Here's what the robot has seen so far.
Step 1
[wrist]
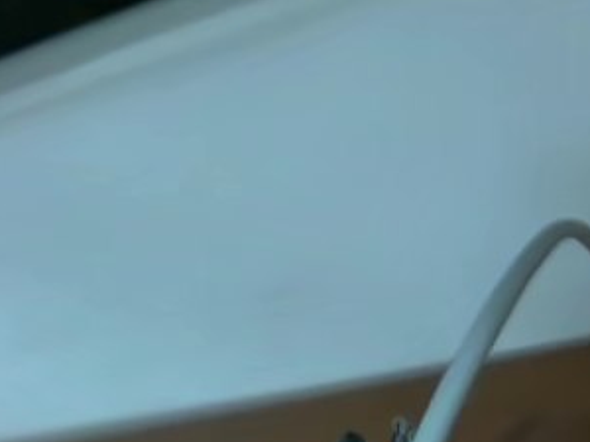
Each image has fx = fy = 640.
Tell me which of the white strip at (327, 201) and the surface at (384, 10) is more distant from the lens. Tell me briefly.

Looks like the white strip at (327, 201).

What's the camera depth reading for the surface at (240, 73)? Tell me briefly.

About 41.5 centimeters.

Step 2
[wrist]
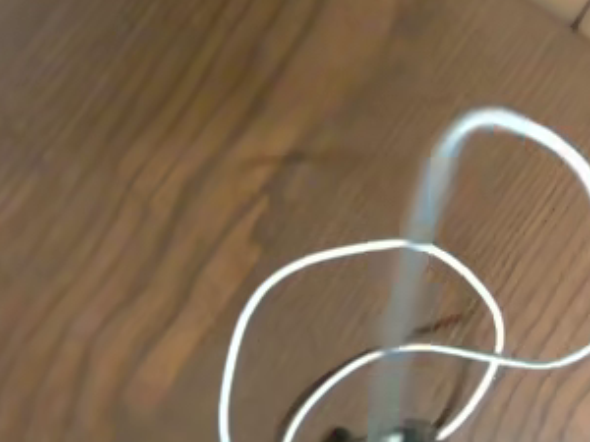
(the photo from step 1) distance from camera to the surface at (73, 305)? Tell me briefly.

58.0 centimeters, roughly.

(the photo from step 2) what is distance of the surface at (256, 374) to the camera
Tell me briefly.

Estimated at 29.6 centimeters.

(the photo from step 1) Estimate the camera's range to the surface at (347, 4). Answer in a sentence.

I'd say 37.8 centimeters.

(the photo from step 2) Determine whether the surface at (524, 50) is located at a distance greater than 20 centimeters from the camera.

Yep.

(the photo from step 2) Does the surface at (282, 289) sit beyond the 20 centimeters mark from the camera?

Yep.

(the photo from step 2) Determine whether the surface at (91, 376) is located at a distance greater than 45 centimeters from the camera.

Nope.

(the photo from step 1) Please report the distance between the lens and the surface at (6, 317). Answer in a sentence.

It's 60.2 centimeters away.

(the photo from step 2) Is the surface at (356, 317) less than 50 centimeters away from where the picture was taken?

Yep.

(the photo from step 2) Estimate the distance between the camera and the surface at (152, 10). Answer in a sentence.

The surface at (152, 10) sits about 33.9 centimeters away.

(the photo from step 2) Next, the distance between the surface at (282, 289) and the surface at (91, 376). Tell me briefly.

Around 9.8 centimeters.

